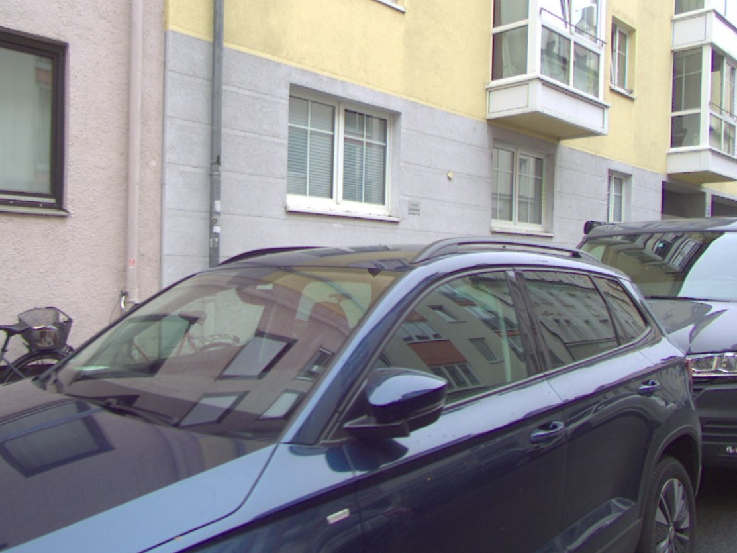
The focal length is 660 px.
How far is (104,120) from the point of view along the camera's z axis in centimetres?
526

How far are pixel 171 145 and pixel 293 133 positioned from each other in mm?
1737

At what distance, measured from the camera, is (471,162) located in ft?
30.8

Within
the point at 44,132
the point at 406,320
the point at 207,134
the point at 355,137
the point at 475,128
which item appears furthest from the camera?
the point at 475,128

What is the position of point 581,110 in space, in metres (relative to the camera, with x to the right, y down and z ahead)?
(3.01, -2.31, 10.13)

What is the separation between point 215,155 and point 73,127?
1.34 meters

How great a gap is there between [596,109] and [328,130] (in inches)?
191

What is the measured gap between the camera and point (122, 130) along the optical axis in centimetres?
540

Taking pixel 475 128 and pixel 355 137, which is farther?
pixel 475 128

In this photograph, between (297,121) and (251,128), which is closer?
(251,128)

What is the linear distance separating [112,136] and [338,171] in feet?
9.57

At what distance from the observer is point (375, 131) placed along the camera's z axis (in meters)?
8.16

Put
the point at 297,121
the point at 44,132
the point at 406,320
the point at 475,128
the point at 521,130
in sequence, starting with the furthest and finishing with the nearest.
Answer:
1. the point at 521,130
2. the point at 475,128
3. the point at 297,121
4. the point at 44,132
5. the point at 406,320

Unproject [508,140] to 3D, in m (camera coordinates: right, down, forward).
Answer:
(2.04, -1.98, 10.37)

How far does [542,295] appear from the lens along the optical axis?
2.53 metres

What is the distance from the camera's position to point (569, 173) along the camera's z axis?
38.1 feet

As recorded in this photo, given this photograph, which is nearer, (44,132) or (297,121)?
(44,132)

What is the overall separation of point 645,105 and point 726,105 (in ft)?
8.30

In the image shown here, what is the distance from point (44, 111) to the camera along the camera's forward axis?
525cm

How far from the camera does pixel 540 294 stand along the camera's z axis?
2.59 metres

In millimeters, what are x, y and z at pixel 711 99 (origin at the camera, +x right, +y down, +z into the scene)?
(6833, -3460, 14680)

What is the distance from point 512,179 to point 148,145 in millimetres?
6431

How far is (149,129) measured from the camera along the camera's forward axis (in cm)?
559
